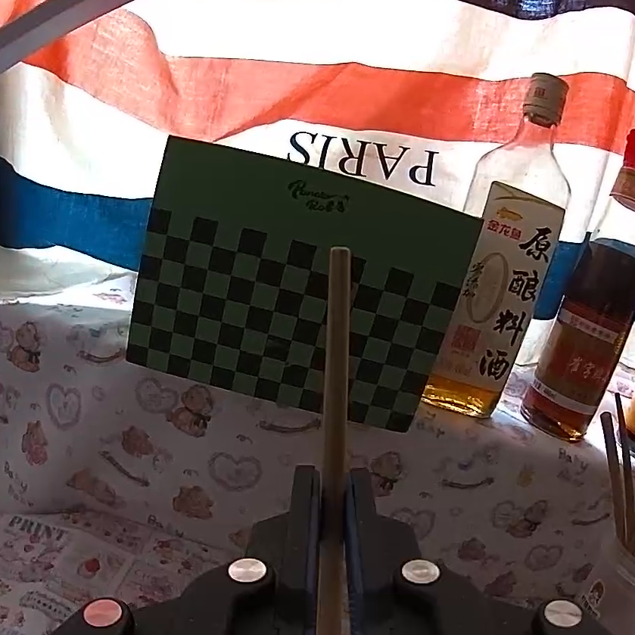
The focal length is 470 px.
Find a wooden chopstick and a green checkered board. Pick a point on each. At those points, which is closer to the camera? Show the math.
Wooden chopstick: pixel (334, 471), depth ≈ 11.2 cm
Green checkered board: pixel (233, 276), depth ≈ 23.7 cm
Comparison: 11.2 < 23.7
Closer: wooden chopstick
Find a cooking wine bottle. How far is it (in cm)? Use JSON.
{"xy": [582, 351], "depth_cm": 31.1}
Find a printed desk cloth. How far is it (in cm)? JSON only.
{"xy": [18, 570], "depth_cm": 24.5}
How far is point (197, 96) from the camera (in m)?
0.27
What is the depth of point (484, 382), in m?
0.32
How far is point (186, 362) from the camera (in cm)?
25.5
